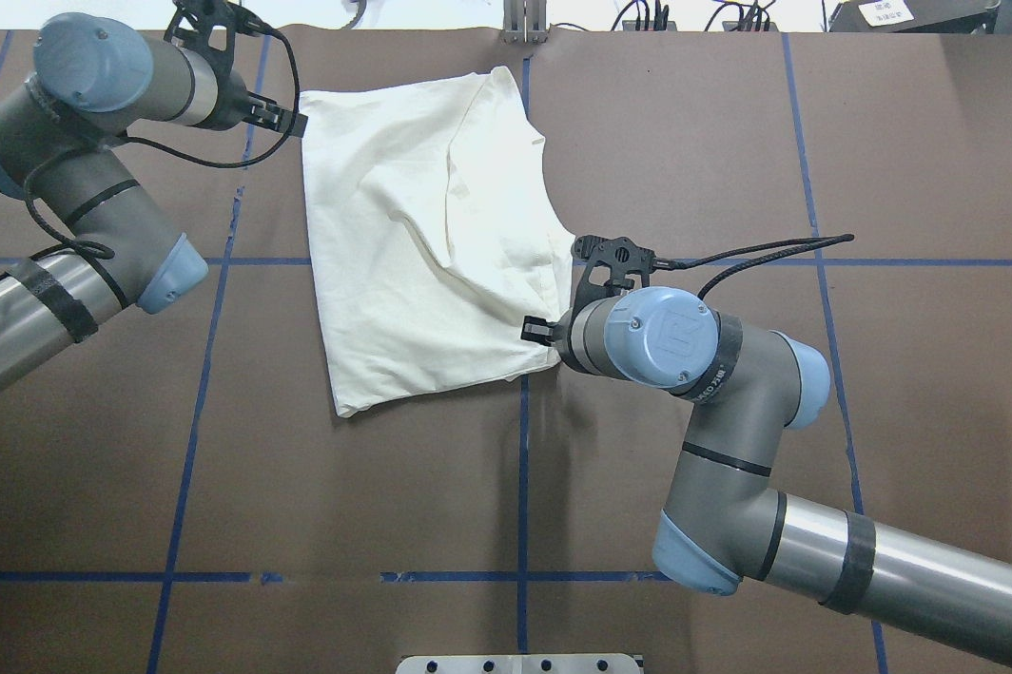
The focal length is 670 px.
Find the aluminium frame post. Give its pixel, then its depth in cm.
(523, 21), 99.0 cm
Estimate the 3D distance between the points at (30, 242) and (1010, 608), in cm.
115.8
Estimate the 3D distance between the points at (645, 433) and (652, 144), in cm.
43.0
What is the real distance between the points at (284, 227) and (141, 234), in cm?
30.5
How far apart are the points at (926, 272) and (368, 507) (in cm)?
78.8
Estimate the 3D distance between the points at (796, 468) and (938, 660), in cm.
24.6
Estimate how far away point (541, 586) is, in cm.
75.5
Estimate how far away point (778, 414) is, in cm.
53.9
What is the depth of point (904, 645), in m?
0.74
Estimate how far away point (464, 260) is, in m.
0.86
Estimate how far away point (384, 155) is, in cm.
93.6
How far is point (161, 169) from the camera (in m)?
0.94
